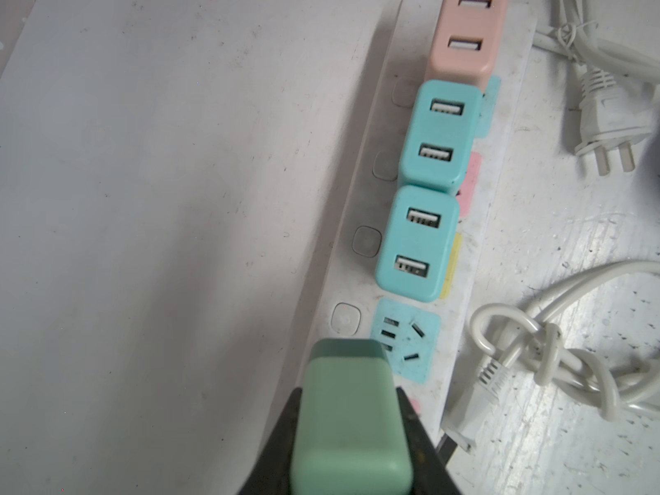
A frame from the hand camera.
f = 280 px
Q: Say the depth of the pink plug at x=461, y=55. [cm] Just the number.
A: 11
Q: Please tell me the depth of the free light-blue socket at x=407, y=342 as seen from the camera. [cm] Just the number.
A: 15
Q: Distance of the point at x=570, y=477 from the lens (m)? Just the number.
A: 0.15
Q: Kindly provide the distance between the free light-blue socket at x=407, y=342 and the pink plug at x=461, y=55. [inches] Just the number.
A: 5
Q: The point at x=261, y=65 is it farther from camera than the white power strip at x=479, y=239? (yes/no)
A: yes
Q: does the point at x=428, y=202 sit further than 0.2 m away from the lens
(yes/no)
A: no
